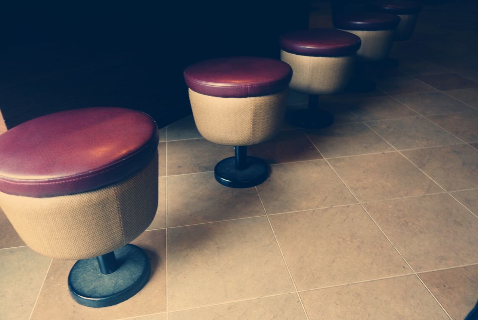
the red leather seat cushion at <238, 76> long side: 1.2 feet
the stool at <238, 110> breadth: 1.1 feet
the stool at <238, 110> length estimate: 1.5 feet
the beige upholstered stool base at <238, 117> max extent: 1.0 feet
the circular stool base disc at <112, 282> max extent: 0.8 feet
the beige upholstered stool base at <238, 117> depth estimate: 5.8 feet
